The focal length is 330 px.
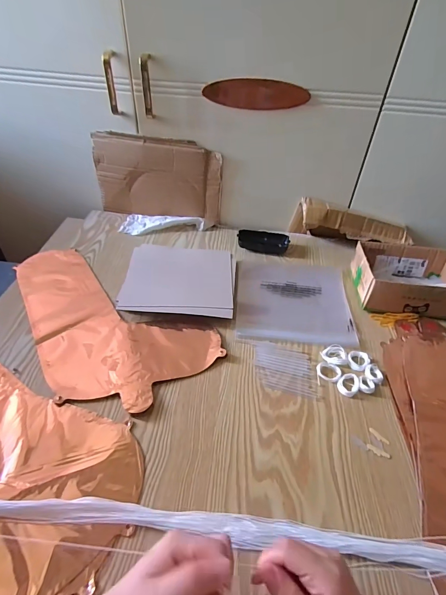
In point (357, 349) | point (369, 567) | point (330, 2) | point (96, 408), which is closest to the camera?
point (369, 567)

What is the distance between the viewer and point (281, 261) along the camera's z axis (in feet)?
2.308

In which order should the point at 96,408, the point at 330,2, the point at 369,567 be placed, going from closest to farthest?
the point at 369,567 < the point at 96,408 < the point at 330,2

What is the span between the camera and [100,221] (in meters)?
0.780

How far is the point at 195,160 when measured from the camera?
706mm

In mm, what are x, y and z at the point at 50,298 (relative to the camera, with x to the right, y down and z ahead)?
(-301, 1, 578)

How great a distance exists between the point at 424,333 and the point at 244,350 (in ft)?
1.002

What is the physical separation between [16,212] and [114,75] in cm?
58.1

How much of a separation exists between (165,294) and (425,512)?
474 mm

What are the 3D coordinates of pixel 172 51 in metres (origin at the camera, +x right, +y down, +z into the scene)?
(-0.093, -0.451, 0.609)

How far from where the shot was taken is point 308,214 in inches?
28.09

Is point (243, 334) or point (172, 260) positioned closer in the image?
point (243, 334)

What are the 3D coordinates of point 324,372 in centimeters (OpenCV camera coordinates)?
(15.1, 11.3, 49.7)

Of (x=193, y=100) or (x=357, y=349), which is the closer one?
(x=357, y=349)

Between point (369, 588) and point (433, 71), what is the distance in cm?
101.9

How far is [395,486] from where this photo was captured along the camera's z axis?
39.0 cm

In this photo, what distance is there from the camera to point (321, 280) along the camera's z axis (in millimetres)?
664

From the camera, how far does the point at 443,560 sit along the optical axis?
0.332 meters

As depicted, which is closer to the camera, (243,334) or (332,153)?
(243,334)

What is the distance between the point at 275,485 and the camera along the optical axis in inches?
15.17

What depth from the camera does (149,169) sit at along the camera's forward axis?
731 millimetres

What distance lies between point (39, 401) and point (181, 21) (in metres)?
0.674

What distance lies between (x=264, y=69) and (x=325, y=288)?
1.532 ft
